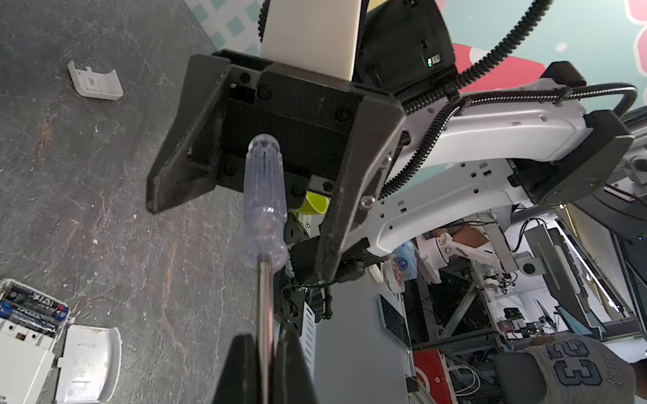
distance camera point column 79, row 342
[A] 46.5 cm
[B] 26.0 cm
[B]
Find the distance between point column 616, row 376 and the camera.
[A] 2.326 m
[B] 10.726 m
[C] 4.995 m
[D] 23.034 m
[A]
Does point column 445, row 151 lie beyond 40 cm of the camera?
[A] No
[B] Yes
[A]
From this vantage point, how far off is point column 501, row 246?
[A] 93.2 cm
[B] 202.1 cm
[A]
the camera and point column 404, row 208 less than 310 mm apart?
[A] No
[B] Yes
[A]
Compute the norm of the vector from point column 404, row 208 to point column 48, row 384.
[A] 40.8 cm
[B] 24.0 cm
[A]
